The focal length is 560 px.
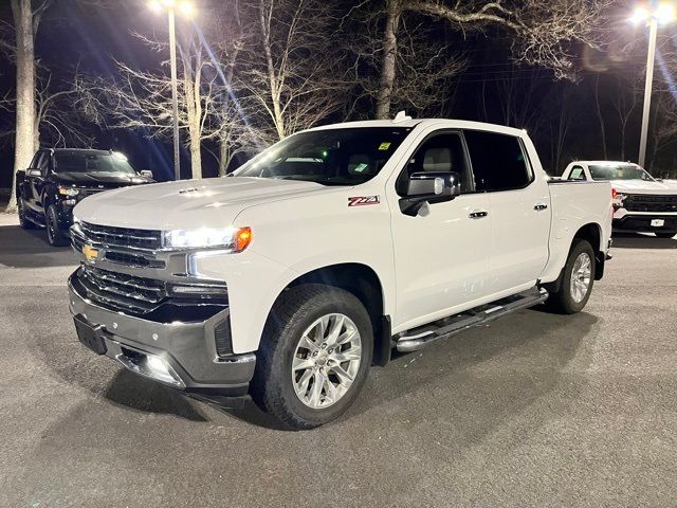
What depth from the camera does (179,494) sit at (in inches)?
112

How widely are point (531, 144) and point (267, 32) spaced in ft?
53.7

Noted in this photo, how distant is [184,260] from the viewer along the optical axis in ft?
10.0

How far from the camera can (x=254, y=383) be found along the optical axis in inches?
130

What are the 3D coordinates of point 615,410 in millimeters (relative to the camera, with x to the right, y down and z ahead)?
(1900, 1072, 3820)

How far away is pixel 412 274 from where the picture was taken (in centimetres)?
396

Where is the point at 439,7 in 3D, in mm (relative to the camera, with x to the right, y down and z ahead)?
(3340, -8132, 18391)

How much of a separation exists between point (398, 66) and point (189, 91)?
25.3 feet

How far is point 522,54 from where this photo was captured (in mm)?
17844

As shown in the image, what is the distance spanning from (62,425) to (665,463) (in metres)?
3.64

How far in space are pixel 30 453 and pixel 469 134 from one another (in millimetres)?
3960

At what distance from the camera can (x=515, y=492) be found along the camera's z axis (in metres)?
2.86

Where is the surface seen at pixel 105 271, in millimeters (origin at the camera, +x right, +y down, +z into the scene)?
(-1483, 111, 3535)

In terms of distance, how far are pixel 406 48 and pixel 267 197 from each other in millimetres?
18028

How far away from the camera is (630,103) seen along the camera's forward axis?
1716 inches

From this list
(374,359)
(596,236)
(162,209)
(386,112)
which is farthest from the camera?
(386,112)

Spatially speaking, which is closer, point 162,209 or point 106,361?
point 162,209

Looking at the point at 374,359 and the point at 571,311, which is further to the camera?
the point at 571,311

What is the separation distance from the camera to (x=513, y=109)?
48219mm

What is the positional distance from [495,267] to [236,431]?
253 cm

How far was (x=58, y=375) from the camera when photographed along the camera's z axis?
173 inches

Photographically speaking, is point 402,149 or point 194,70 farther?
point 194,70

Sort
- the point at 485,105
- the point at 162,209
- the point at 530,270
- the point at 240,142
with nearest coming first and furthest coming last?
the point at 162,209 < the point at 530,270 < the point at 240,142 < the point at 485,105
